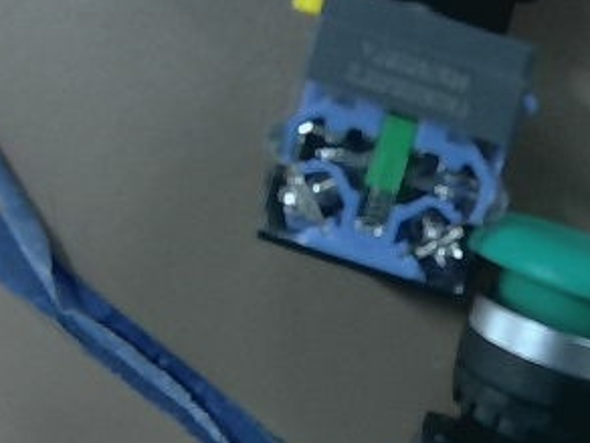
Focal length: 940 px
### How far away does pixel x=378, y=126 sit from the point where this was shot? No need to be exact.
137 millimetres

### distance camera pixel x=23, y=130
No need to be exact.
175 millimetres

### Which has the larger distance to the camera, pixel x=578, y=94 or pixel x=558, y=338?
pixel x=578, y=94

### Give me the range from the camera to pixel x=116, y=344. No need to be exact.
174 millimetres

